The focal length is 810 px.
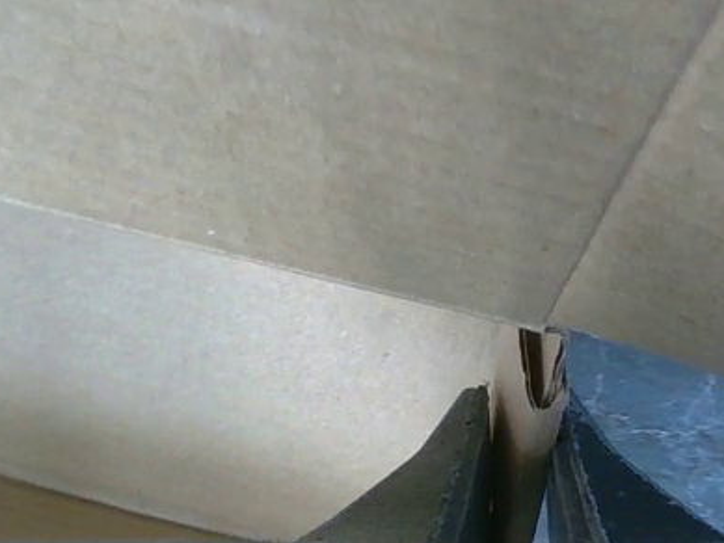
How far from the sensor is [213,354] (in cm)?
17.3

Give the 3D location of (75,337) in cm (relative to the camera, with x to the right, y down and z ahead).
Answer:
(-5.7, 1.4, 18.0)

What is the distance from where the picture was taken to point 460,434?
4.51 inches

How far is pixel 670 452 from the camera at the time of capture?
17.0cm

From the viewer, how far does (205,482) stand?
197 mm

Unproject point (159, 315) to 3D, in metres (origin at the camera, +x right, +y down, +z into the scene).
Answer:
(-0.039, 0.009, 0.171)

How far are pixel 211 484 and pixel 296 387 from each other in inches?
1.64

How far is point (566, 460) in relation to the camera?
10.5 cm

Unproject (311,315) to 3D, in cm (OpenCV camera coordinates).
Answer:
(-0.9, 0.9, 16.2)

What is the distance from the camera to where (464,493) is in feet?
0.304

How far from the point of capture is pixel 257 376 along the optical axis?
0.173 meters

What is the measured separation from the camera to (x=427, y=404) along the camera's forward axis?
0.168m

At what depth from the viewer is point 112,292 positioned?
0.171 meters

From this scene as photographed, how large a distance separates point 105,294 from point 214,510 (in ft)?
0.205
